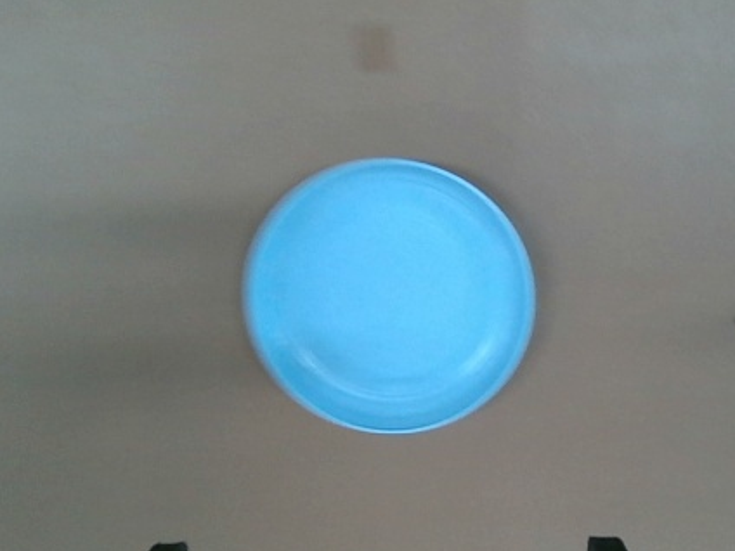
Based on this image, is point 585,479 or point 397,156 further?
point 585,479

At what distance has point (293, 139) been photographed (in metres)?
0.473

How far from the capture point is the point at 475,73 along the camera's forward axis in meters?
0.453

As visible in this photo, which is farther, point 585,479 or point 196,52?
point 585,479

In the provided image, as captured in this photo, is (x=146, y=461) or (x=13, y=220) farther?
(x=146, y=461)

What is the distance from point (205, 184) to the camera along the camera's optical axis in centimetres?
48.5

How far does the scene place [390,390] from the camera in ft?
1.647

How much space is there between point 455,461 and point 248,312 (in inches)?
7.74

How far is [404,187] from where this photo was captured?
472 mm

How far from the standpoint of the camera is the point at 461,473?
0.520m

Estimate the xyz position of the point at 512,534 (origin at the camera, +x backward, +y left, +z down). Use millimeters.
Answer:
(-529, -118, 211)

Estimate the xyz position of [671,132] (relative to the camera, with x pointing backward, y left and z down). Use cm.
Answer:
(-45.1, -21.1, -10.0)

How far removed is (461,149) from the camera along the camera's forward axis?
0.465 metres

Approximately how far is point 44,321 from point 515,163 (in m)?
0.362

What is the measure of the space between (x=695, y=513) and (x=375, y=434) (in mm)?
270

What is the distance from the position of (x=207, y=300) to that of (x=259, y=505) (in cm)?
17.1

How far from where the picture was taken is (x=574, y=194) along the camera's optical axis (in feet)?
1.528

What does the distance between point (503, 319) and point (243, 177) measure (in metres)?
0.210

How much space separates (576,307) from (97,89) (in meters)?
0.366

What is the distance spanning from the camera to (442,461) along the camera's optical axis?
0.519 meters

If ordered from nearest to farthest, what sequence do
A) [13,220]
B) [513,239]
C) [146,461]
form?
[513,239] < [13,220] < [146,461]

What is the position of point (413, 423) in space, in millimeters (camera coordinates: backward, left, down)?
(-498, -35, 111)

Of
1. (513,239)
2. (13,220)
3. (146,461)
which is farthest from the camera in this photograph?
(146,461)
